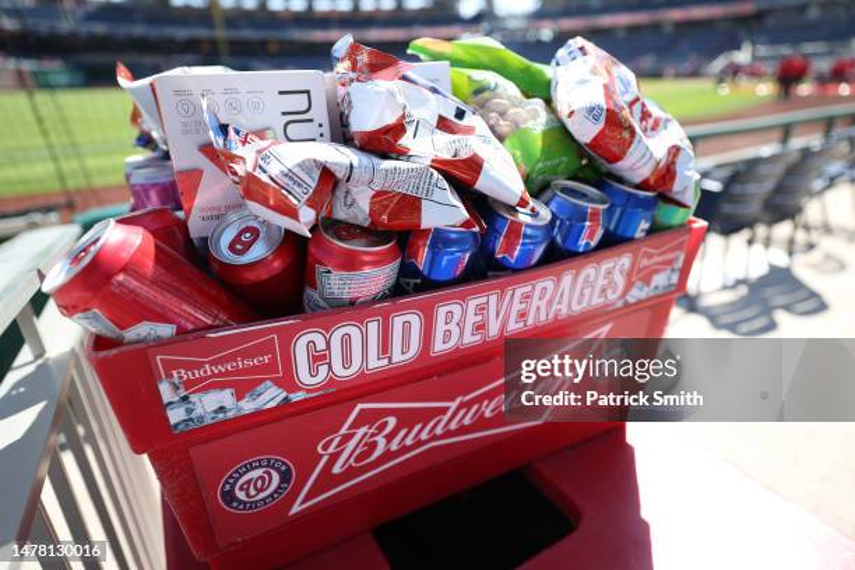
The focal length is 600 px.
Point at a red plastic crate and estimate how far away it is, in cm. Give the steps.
Pixel: (377, 401)
Edges: (159, 477), (683, 284)
Span in pixels = sqrt((683 - 159)**2 + (477 - 284)**2) = 558 px
True span ~ 45.9 cm
Distance = focal length * true span / span in pixels = 600 * 45.9 / 558 = 49.4 cm
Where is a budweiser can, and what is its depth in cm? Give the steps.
Pixel: (137, 287)
Edges: (53, 267), (252, 315)
Span in pixels = sqrt((252 - 53)**2 + (315 - 267)**2) = 205 px
True span ~ 13.7 cm
Distance = focal length * true span / span in pixels = 600 * 13.7 / 205 = 40.1 cm
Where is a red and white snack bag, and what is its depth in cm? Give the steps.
Pixel: (331, 183)
Edges: (217, 152), (477, 225)
Span in pixels = sqrt((477 - 217)**2 + (225 - 152)**2) = 270 px
True span ~ 19.5 cm
Distance = focal length * true span / span in pixels = 600 * 19.5 / 270 = 43.3 cm
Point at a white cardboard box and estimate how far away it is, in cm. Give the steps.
Pixel: (252, 112)
Edges: (171, 154), (444, 62)
Span in pixels = sqrt((444 - 171)**2 + (154 - 62)**2) = 288 px
True span ~ 23.6 cm
Distance = focal length * true span / span in pixels = 600 * 23.6 / 288 = 49.2 cm
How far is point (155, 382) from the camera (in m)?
0.400
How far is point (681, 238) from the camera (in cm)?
59.5
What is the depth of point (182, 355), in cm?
40.3
